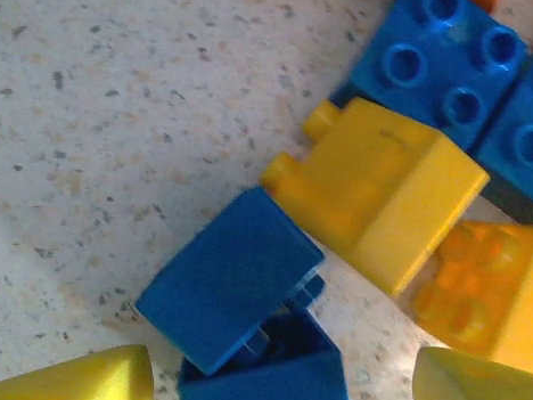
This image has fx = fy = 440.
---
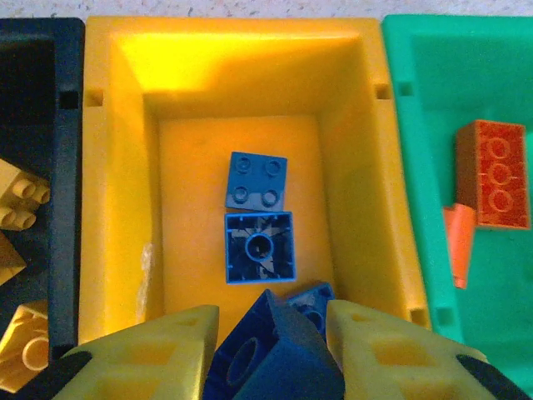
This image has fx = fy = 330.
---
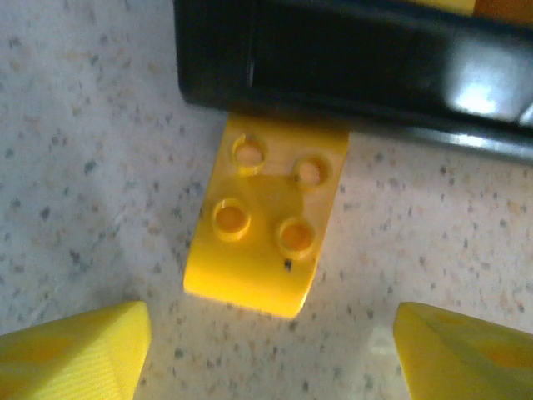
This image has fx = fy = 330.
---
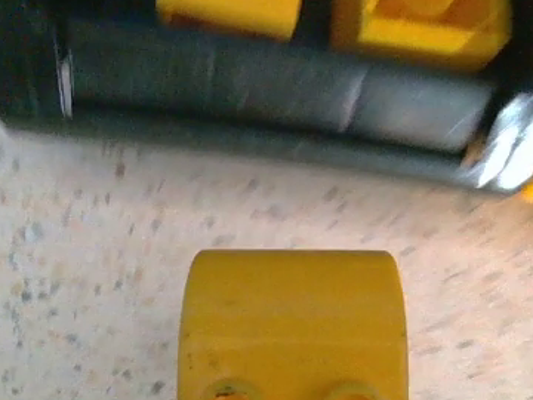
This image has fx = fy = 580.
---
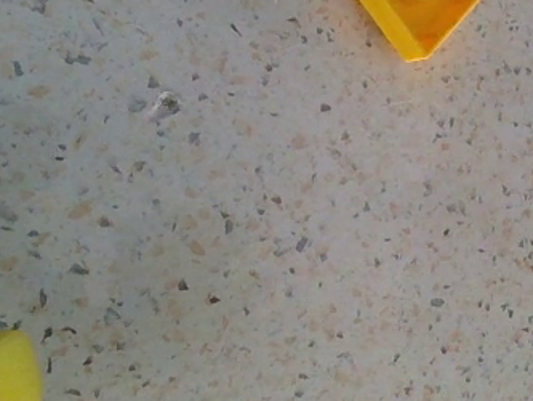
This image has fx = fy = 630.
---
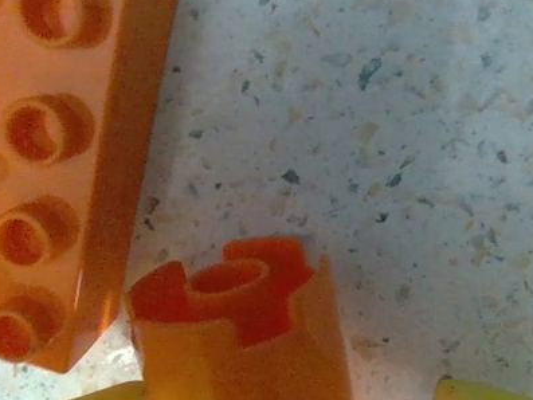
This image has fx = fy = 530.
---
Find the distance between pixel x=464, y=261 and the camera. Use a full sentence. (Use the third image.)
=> In camera coordinates, pixel x=464, y=261 has a depth of 10.3 cm.
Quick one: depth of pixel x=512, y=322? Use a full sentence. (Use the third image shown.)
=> The camera's distance to pixel x=512, y=322 comes out to 10.3 cm.
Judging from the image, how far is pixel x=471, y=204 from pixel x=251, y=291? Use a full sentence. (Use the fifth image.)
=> The straight-line distance between pixel x=471, y=204 and pixel x=251, y=291 is 7.2 cm.
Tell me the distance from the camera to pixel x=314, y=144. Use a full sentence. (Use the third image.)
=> Measured from the camera, pixel x=314, y=144 is 8.1 cm away.
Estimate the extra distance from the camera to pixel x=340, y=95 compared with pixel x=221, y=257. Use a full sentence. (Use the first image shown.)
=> Pixel x=340, y=95 sits deeper in the scene than pixel x=221, y=257, by 2.6 cm.
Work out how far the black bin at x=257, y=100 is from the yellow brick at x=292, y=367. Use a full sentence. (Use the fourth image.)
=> Going straight from the black bin at x=257, y=100 to the yellow brick at x=292, y=367 covers 6.8 cm.
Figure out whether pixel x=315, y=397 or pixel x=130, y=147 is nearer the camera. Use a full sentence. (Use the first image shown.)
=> Between pixel x=130, y=147 and pixel x=315, y=397, the one more in the foreground is pixel x=315, y=397.
